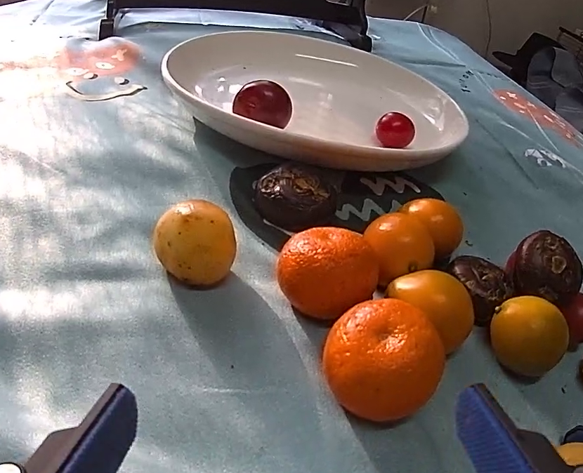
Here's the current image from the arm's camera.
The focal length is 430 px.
The range offset of the surface at (388, 189) beyond the surface at (350, 466) is 14.5 centimetres.
